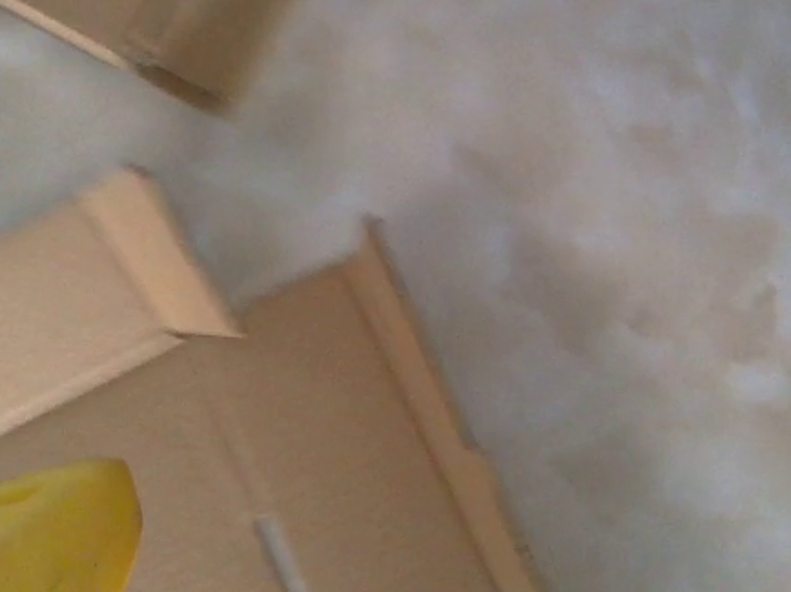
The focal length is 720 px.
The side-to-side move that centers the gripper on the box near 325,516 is 0.045 meters left.
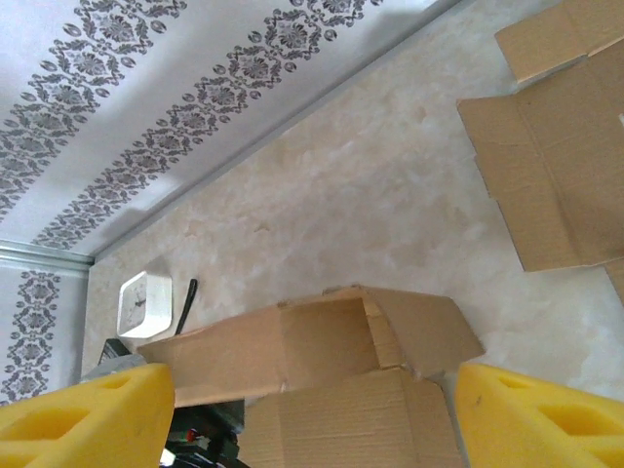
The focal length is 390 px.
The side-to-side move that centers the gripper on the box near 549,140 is 0.179 meters right.
